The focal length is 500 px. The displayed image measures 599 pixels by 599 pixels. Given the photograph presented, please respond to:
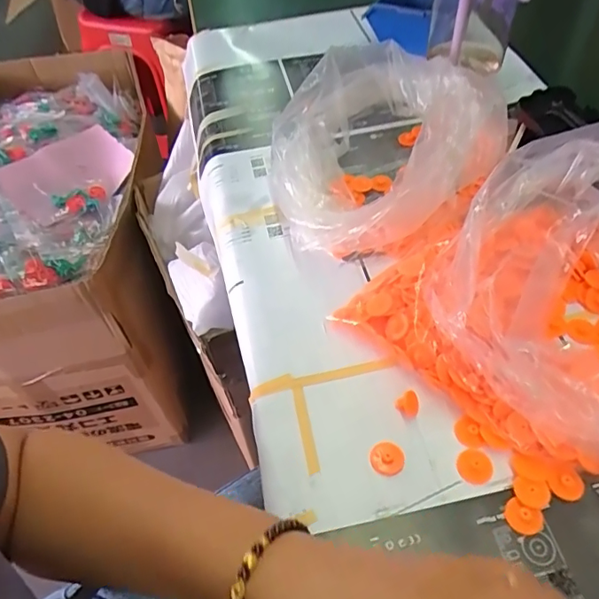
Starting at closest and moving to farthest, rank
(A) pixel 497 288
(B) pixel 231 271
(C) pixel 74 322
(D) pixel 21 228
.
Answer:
(A) pixel 497 288 < (B) pixel 231 271 < (C) pixel 74 322 < (D) pixel 21 228

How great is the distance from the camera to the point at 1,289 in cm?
75.9

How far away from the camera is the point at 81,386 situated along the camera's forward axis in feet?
2.821

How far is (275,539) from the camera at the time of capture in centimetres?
23.3

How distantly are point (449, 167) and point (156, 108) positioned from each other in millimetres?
1485

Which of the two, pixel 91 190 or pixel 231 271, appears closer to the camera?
pixel 231 271

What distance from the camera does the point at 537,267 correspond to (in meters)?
0.380

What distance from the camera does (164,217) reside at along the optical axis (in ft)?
2.658

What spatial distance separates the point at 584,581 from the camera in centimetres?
28.8

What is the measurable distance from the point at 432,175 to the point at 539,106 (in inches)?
6.85

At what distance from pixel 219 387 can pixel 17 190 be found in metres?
0.526

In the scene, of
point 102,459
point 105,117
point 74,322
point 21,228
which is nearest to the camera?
point 102,459

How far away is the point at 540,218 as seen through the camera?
418 mm

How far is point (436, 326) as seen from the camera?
1.185 feet

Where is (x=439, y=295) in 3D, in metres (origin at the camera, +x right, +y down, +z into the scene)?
(0.103, -0.003, 0.368)

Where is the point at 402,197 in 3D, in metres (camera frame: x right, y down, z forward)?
(0.080, -0.079, 0.389)

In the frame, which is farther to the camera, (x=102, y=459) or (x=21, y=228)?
(x=21, y=228)

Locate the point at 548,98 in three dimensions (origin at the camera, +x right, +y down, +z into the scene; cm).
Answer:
(24.0, -19.3, 48.1)

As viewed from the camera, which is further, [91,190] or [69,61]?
[69,61]

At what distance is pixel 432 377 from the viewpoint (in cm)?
35.4

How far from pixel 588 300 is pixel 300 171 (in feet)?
0.870

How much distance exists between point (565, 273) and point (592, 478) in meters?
0.150

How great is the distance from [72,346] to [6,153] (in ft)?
1.482
